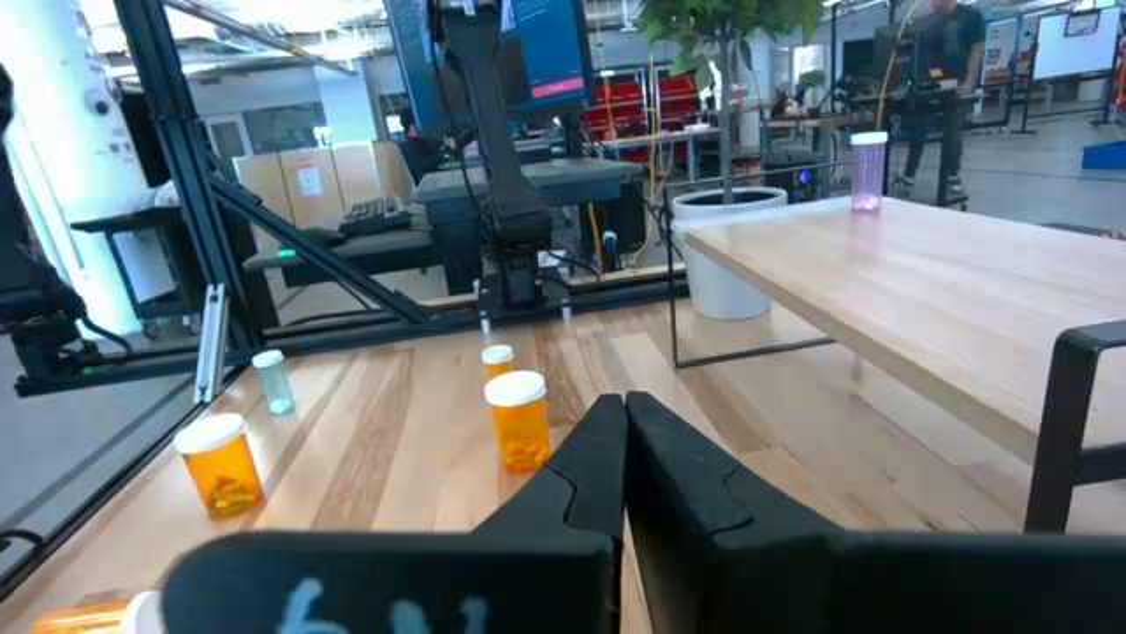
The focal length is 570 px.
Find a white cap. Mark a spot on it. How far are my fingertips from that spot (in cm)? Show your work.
Where the fingertips would meet: at (624, 415), depth ≈ 10.9 cm
White cap: at (518, 388), depth ≈ 42.4 cm
Forward = object depth - fingertip depth = 42.4 - 10.9 = 31.5 cm
Right of the fingertips ≈ -4.9 cm
Down from the fingertips ≈ 3.3 cm
Distance = √(forward² + right² + down²) = √(31.5² + (-4.9)² + 3.3²) = 32.0 cm
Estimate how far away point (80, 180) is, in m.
3.770
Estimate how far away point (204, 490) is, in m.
0.414
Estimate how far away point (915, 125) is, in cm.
403.1
